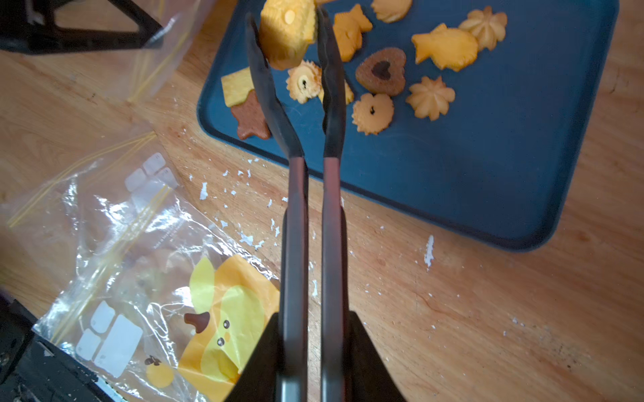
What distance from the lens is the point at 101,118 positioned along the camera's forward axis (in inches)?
11.89

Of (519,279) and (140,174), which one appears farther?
(140,174)

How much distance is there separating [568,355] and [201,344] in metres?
0.338

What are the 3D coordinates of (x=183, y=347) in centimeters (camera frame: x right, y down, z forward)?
(-12.9, 14.0, 22.2)

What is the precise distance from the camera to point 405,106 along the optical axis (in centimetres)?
24.1

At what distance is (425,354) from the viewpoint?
0.215 m

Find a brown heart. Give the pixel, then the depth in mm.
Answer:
(379, 71), 239 mm

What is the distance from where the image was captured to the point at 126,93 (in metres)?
0.301

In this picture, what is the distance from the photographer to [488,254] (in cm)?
21.7

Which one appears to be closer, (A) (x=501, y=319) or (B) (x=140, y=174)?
(A) (x=501, y=319)

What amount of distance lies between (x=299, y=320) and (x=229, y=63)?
0.977 ft

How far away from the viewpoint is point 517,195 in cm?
21.6

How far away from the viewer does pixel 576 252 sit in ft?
0.680

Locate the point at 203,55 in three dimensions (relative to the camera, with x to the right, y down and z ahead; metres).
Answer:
(-0.143, -0.168, 0.290)

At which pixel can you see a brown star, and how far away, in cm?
[250,118], 24.6 cm

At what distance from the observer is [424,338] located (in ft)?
0.712

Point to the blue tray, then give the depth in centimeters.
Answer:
(522,175), 21.8 centimeters

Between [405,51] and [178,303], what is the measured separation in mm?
347

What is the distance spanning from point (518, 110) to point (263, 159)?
0.866 ft

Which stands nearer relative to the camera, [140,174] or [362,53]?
[362,53]

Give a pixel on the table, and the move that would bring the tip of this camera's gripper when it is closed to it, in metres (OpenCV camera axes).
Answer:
(453, 314), offset (0.132, 0.055, 0.121)
